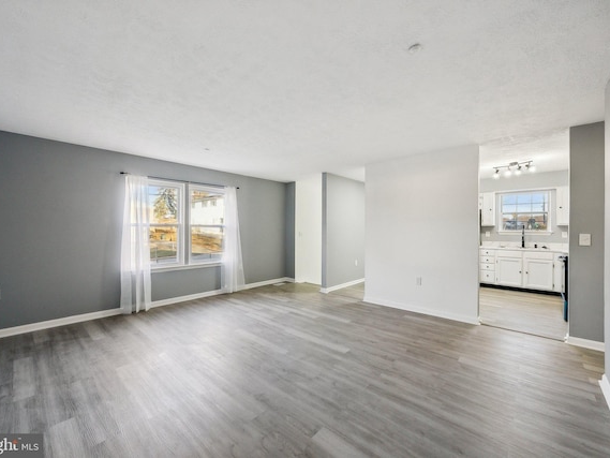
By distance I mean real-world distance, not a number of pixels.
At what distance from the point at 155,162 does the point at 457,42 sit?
15.2 feet

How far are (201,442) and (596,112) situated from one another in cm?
456

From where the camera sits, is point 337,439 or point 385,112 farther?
point 385,112

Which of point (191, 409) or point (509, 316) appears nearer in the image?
point (191, 409)

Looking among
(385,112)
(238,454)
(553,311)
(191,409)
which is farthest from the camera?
(553,311)

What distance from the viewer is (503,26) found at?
1.50 metres

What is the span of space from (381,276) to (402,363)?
214 cm

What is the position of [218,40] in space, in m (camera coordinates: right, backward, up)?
(-0.56, -1.69, 1.23)

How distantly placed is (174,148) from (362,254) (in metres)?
4.68

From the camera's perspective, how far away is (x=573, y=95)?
2.27 meters

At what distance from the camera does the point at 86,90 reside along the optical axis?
7.71 ft

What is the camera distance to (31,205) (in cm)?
350

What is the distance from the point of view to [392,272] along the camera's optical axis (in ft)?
14.5

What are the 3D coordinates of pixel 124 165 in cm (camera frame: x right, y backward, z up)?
(-289, -424, 102)

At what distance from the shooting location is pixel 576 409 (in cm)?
184

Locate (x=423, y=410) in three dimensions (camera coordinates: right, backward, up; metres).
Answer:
(0.88, -1.87, -1.33)

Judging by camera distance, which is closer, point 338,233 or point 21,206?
point 21,206

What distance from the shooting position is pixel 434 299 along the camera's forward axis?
3.95m

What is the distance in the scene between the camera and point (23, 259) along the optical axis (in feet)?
11.3

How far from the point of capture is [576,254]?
2909mm

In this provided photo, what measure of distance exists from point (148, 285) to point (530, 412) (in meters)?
4.95

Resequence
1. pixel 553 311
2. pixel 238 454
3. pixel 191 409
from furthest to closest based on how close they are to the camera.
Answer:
pixel 553 311
pixel 191 409
pixel 238 454

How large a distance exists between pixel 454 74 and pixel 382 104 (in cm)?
66
